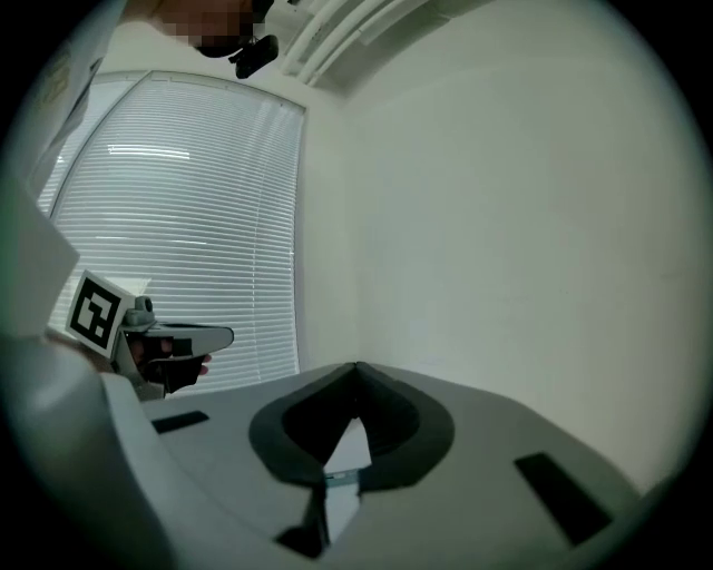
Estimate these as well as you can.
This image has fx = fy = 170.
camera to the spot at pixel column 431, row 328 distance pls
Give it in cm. approximately 50.4 cm
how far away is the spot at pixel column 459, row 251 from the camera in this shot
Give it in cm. approximately 44.0 cm
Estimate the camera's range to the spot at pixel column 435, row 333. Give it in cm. approximately 49.5 cm
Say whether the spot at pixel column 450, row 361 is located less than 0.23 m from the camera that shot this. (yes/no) no
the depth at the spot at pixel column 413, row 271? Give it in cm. approximately 56.2 cm
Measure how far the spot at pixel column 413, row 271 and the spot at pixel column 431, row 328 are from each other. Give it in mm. approximately 202 mm
